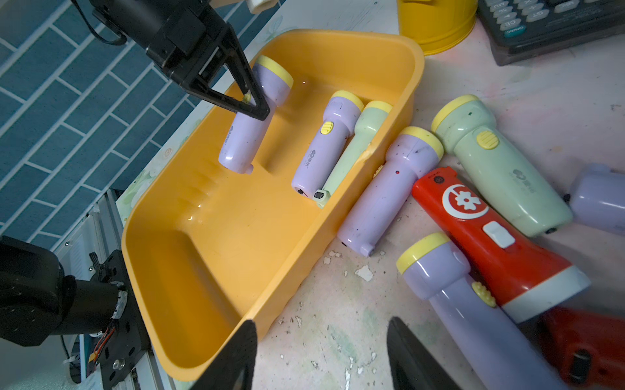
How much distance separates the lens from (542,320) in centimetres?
14.5

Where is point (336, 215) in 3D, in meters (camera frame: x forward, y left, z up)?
(0.190, -0.018, -0.011)

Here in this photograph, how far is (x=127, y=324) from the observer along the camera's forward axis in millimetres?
303

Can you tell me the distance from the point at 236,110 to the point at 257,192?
0.111 meters

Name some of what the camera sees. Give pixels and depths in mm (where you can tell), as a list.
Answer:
- red flashlight [588, 351]
- calculator [554, 23]: 211 mm
- lilac flashlight [245, 138]: 248 mm
- pencil cup [436, 27]: 259 mm

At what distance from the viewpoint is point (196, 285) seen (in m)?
0.275

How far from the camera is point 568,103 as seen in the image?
0.204 meters

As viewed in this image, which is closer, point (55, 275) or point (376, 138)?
point (376, 138)

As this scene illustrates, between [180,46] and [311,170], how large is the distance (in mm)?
149

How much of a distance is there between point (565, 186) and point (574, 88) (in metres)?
0.100

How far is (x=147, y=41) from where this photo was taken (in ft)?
0.596

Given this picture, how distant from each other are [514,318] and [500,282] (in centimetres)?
2.1

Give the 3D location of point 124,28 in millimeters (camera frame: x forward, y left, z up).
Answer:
(180, 156, 133)

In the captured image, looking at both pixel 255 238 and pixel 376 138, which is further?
pixel 255 238

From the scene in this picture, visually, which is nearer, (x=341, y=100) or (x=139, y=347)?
(x=341, y=100)

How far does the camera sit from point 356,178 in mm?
183

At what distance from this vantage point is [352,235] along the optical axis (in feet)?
0.650

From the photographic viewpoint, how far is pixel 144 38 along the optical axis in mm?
180
